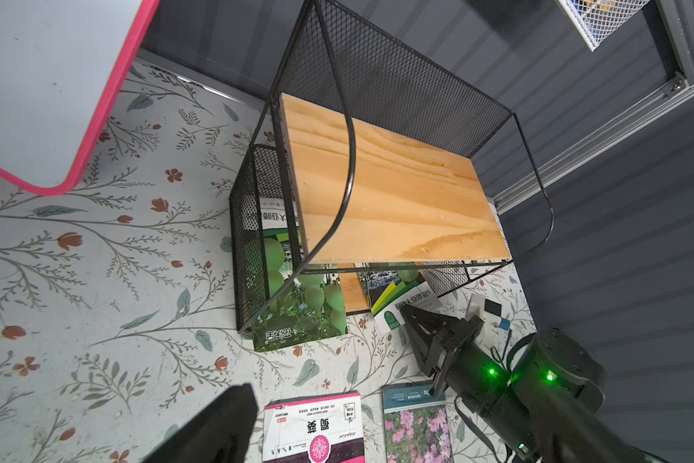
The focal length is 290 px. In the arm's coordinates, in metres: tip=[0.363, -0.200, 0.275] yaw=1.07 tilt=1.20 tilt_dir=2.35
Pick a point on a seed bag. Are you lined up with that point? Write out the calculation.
Seed bag: at (385, 309)
Spot straight below the gripper: (216, 440)
Gap right in the picture ~ 0.172 m
Gap up in the picture ~ 0.151 m
Picture right, in the arm's axes = (cos(yaw), sin(yaw)) = (cos(1.07), sin(1.07)) = (0.480, 0.877)
Picture up, in the arm's axes = (-sin(yaw), cos(yaw)) = (-0.877, 0.480)
Move = gap right * picture right + gap up * picture up = 0.172 * (0.480, 0.877) + 0.151 * (-0.877, 0.480) = (-0.050, 0.223) m
Target = tip + move = (0.363, -0.200) + (-0.050, 0.223) = (0.313, 0.023) m
Length of the move = sqrt((-0.050)**2 + 0.223**2) = 0.229 m
Lined up (within 0.02 m)? 0.229 >= 0.02, so no
